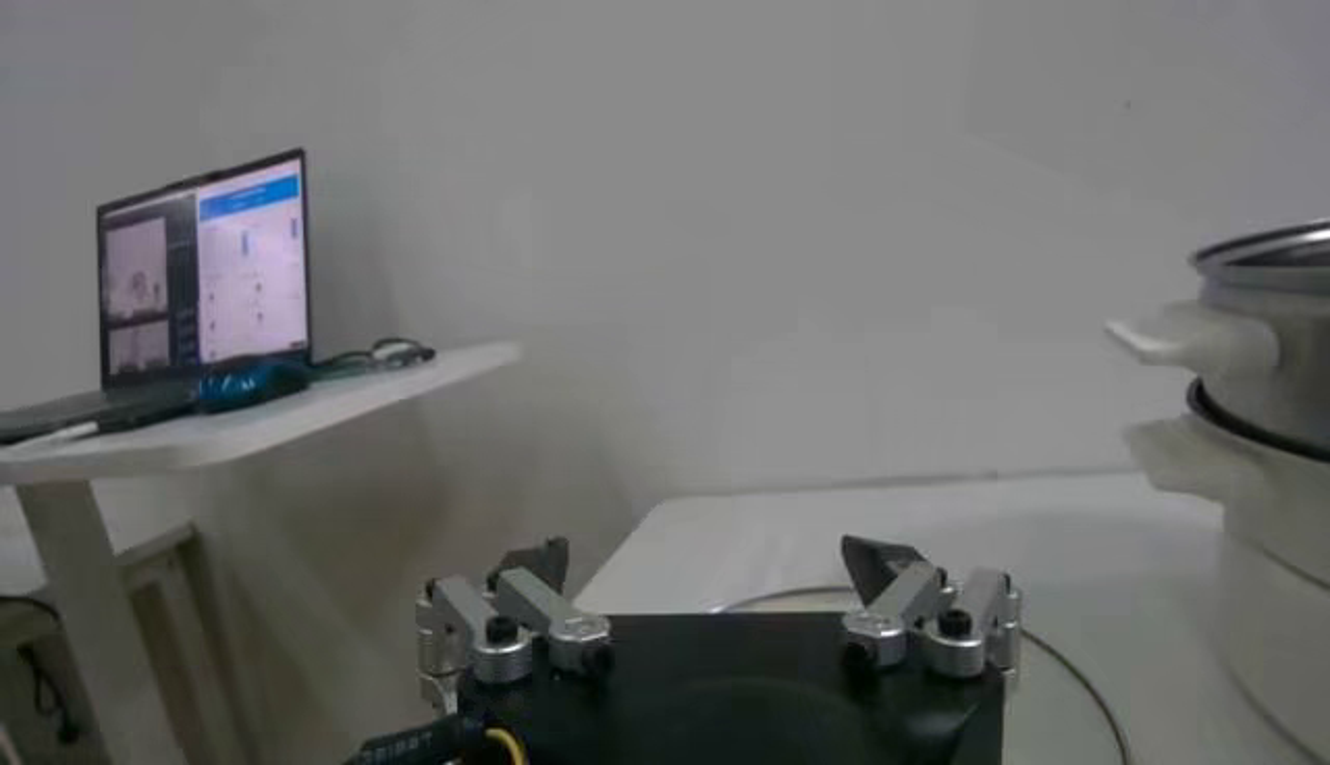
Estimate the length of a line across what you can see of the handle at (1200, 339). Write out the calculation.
Physical span ≈ 7.7 cm
Opposite edges: (1116, 320), (1276, 357)
Span in the image = √((1276 − 1116)² + (357 − 320)²) = 164 px
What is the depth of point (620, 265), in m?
0.750
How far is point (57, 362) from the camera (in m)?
1.098
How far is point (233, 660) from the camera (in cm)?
110.8
